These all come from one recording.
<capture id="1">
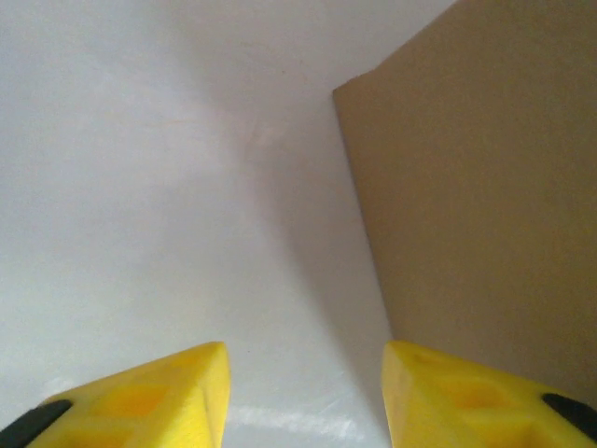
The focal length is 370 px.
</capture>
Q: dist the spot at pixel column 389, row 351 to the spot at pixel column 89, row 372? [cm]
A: approximately 10.9 cm
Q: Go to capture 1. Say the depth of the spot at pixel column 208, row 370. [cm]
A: approximately 7.7 cm
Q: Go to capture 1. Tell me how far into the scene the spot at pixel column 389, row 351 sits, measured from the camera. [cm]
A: approximately 8.7 cm
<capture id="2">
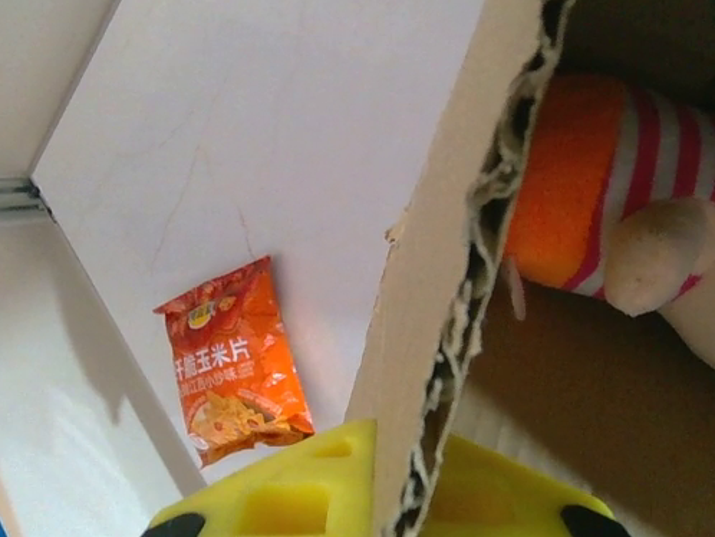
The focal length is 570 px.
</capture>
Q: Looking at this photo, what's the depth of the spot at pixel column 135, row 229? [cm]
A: approximately 52.0 cm
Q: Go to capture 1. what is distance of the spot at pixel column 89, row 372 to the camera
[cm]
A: approximately 13.1 cm
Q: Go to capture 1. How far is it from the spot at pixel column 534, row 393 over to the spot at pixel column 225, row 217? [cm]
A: approximately 10.8 cm
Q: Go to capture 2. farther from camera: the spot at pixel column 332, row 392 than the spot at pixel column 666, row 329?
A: yes
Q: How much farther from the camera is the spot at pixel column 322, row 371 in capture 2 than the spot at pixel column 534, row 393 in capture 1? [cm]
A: 36.0 cm
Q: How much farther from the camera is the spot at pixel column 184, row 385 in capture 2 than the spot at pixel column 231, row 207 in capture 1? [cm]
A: 30.3 cm
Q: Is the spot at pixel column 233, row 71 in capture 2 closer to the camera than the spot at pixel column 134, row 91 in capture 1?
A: no
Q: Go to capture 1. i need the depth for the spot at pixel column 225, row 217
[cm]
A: approximately 14.0 cm
